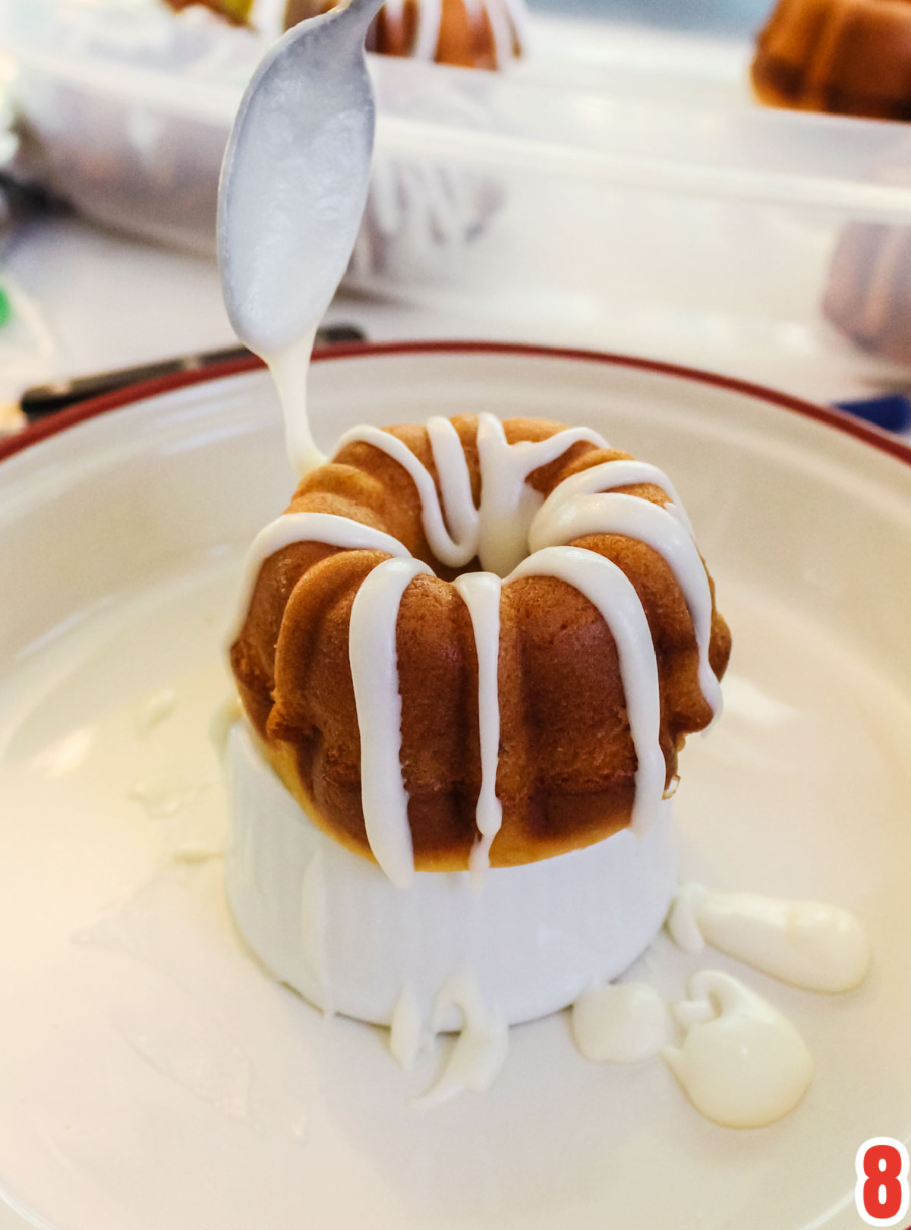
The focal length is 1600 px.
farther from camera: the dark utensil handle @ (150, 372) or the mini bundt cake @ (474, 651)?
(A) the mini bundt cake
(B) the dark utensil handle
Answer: B
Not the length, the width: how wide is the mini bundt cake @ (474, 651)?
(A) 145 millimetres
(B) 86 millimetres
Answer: B
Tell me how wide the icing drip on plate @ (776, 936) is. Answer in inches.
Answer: 0.6 inches
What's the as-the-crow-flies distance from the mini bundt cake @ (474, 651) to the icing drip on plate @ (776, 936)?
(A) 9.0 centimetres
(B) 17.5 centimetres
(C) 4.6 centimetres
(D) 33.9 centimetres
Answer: A
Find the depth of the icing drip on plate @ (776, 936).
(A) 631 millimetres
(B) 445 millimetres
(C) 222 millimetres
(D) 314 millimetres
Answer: D
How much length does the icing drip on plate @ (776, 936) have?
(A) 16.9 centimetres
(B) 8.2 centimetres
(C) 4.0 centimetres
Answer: C
